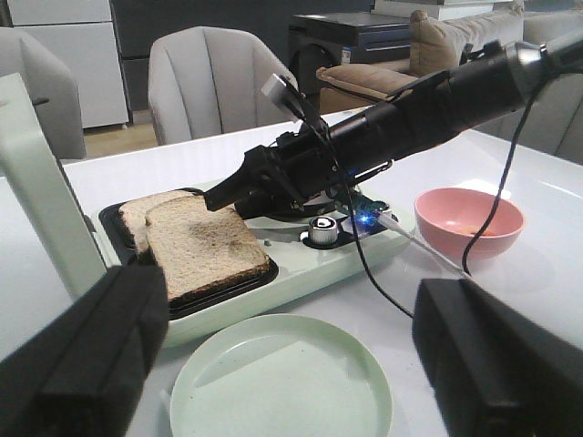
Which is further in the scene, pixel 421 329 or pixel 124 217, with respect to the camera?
pixel 124 217

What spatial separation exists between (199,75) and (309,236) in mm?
1039

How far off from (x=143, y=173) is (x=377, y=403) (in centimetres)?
59.0

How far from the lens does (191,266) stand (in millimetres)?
441

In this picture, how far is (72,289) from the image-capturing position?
0.331 metres

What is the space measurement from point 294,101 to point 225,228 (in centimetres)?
15.7

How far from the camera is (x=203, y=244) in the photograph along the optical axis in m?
0.465

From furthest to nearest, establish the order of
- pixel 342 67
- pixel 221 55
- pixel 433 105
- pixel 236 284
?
pixel 342 67 → pixel 221 55 → pixel 236 284 → pixel 433 105

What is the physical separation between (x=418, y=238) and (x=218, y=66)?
1037 millimetres

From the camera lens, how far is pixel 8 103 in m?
0.361

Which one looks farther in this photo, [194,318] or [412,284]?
[412,284]

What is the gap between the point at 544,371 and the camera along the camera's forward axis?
0.230ft

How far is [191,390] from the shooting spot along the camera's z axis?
0.391 metres

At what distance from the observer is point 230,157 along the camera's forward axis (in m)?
0.877

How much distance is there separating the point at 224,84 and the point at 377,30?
980 millimetres

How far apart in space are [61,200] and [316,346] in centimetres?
26.7

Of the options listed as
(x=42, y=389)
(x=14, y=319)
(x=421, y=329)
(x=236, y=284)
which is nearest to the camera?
(x=42, y=389)

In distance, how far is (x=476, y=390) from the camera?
75 millimetres

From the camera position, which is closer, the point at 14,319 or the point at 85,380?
the point at 85,380

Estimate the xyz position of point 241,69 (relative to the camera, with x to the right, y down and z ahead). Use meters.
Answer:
(-0.162, -0.414, 1.439)

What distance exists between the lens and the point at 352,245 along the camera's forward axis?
0.501 metres

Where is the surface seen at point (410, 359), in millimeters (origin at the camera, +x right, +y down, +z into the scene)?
(114, 156, 435)

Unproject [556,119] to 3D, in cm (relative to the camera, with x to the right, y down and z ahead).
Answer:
(58.0, -17.3, 99.1)
